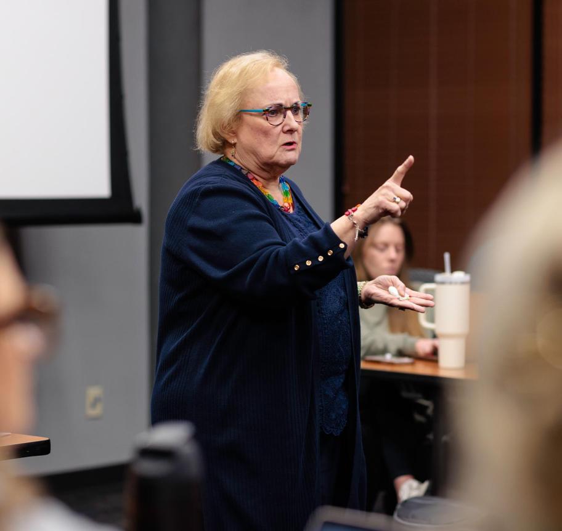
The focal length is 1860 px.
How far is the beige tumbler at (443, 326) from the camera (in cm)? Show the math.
Edge pixels: (445, 272), (442, 368)
Real size ≈ 29.7 cm
Size in the image = √((445 − 442)² + (368 − 272)²) = 96 px
Depth = focal length × real size / size in the image = 1860 × 29.7 / 96 = 575.4 cm
